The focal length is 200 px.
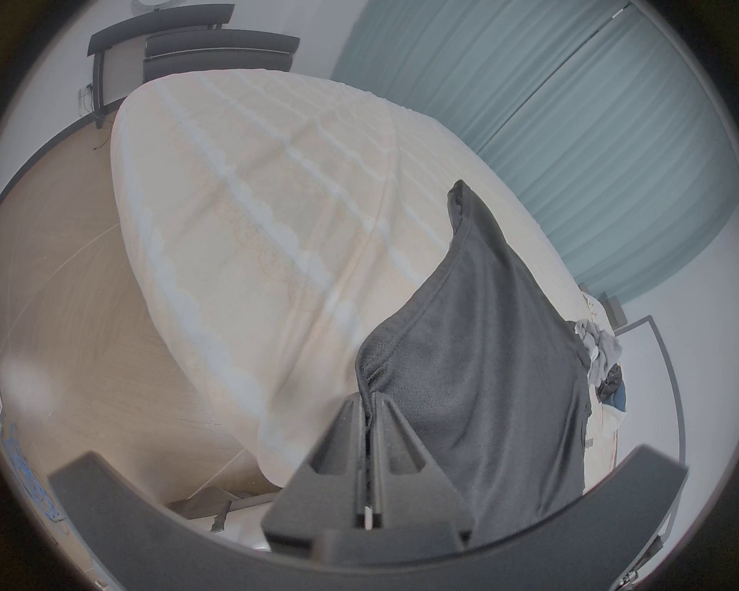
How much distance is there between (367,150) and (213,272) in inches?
9.61

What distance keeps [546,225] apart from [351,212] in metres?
1.661

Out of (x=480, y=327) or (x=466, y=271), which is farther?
(x=466, y=271)

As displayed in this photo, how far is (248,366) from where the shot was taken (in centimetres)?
8.8

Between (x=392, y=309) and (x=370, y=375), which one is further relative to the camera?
(x=392, y=309)

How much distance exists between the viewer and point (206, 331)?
86 millimetres

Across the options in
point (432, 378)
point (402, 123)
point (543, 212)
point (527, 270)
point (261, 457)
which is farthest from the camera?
point (543, 212)

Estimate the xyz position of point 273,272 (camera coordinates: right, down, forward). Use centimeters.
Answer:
(-5.7, -1.4, 11.2)

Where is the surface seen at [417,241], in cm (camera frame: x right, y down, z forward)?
(4.8, -5.2, 18.8)

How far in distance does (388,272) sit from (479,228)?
180mm

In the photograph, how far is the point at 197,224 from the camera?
10.0 centimetres

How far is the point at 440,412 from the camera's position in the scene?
0.112 m

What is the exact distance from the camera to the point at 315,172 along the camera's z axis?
16.8 centimetres

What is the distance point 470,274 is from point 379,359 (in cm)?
14.2

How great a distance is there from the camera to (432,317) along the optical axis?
144 mm

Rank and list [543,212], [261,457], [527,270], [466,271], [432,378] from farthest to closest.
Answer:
[543,212]
[527,270]
[466,271]
[432,378]
[261,457]

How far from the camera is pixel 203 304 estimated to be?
8.9cm

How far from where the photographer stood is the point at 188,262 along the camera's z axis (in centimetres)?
9.2

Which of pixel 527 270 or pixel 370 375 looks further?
pixel 527 270

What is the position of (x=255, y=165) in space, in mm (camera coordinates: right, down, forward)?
(-97, -112, 140)

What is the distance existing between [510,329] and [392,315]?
5.82 inches

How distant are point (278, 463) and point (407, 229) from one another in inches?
8.12

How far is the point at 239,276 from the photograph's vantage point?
0.336ft
